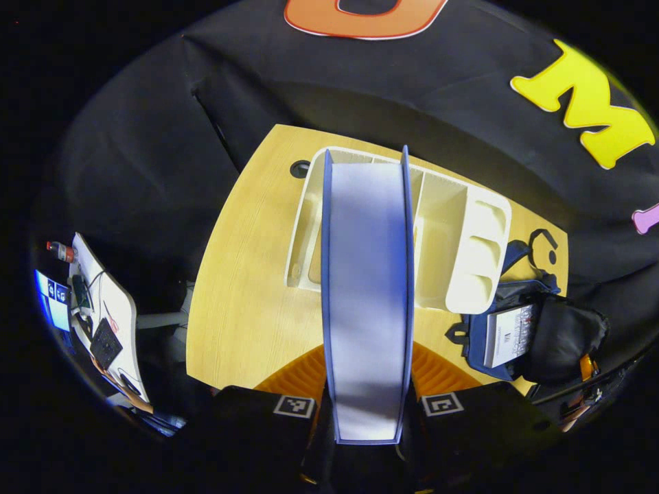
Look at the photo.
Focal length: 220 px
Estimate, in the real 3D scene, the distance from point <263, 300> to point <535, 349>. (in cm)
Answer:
about 71 cm
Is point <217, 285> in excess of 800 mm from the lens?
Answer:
no
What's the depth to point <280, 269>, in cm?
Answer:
about 43 cm
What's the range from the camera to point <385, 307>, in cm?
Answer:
about 10 cm
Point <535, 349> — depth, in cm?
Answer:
about 32 cm
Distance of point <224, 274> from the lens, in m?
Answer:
about 0.42 m
